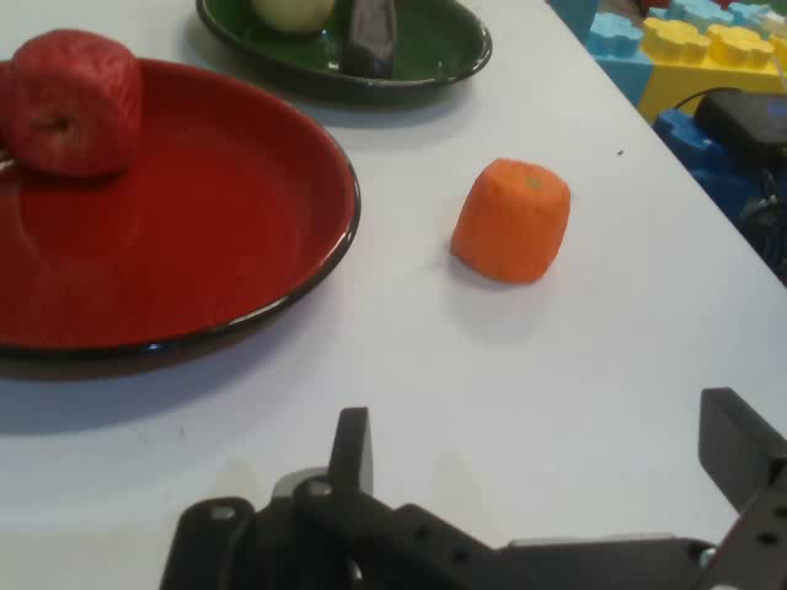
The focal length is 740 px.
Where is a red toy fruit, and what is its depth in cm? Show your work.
Location: (69, 101)
Edges: (71, 30), (71, 177)
Apparent size = 177 - 30 = 147 px
Physical size ≈ 7.5 cm
Distance = focal length × physical size / apparent size = 740 × 7.5 / 147 = 37.8 cm
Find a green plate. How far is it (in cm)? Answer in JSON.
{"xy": [431, 55], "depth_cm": 60.5}
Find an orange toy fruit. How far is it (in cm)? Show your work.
Location: (512, 221)
Edges: (490, 279), (535, 165)
Apparent size = √((535 - 490)² + (279 - 165)²) = 123 px
Physical size ≈ 6.8 cm
Distance = focal length × physical size / apparent size = 740 × 6.8 / 123 = 40.9 cm
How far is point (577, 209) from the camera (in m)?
0.478
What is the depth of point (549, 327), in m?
0.386
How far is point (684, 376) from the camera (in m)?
0.376
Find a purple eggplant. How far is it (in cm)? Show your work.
Location: (368, 36)
Edges: (349, 35), (396, 41)
Apparent size = √((396 - 349)² + (41 - 35)²) = 47 px
Physical size ≈ 3.4 cm
Distance = focal length × physical size / apparent size = 740 × 3.4 / 47 = 53.5 cm
